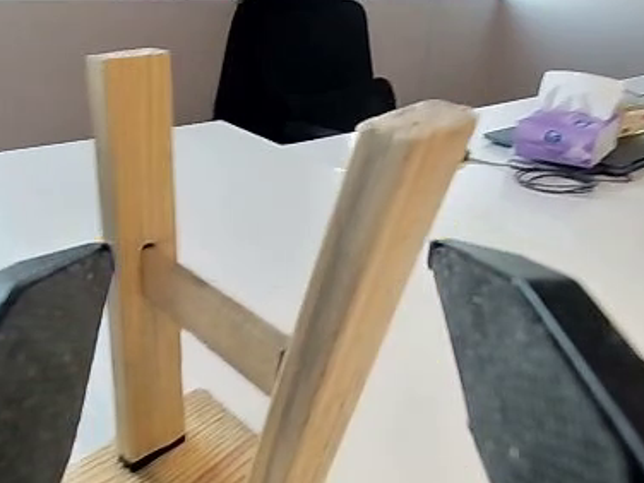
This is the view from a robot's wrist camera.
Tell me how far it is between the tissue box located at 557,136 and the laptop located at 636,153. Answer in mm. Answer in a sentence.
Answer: The direct distance between the tissue box located at 557,136 and the laptop located at 636,153 works out to 149 mm.
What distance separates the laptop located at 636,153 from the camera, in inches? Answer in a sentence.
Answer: The laptop located at 636,153 lies at roughly 31.4 in from the camera.
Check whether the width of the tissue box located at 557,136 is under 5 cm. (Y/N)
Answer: N
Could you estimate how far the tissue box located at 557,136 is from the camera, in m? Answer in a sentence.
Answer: The depth of the tissue box located at 557,136 is 0.756 m.
